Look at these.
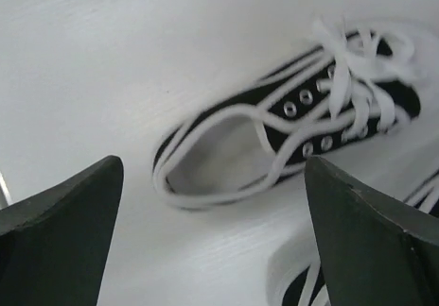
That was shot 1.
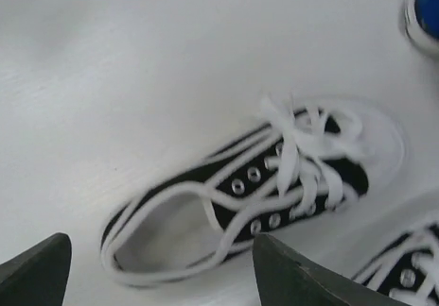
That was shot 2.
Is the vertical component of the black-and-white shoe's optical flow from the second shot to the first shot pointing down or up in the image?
Up.
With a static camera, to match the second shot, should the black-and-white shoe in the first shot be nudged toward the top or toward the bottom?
Toward the bottom.
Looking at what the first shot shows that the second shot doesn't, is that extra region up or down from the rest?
Down.
